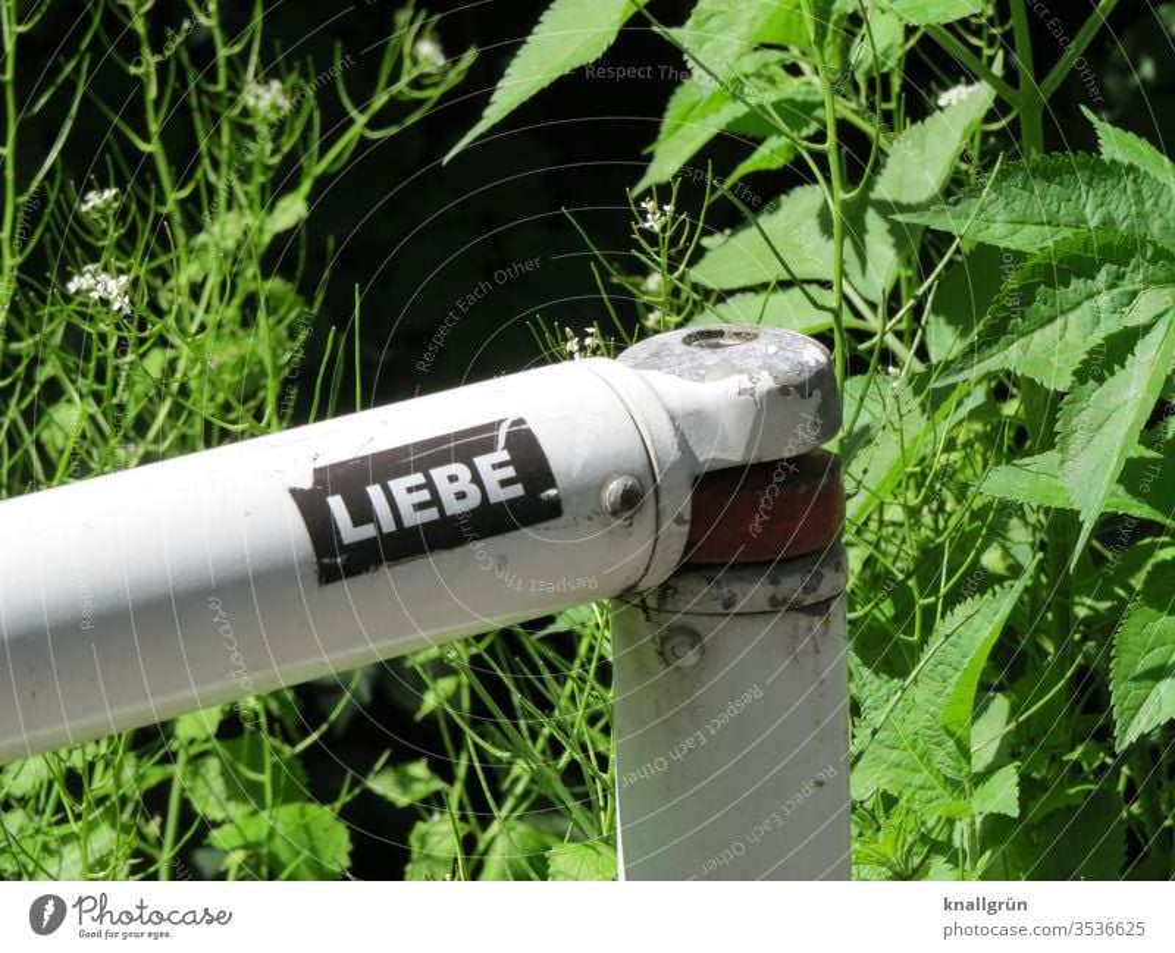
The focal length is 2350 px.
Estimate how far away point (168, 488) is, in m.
0.680
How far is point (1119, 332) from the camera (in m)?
0.850
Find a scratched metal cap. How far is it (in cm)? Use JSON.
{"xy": [742, 389], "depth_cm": 72.3}
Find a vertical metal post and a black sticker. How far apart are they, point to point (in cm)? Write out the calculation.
Vertical metal post: at (740, 685), depth ≈ 75.0 cm
Black sticker: at (428, 497), depth ≈ 69.2 cm
Difference across the image ≈ 11.4 cm
Depth difference = 75.0 − 69.2 = 5.8 cm
Distance = √(difference across the image² + depth difference²) = √(11.4² + 5.8²) = 12.8 cm
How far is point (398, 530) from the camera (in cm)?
69.0
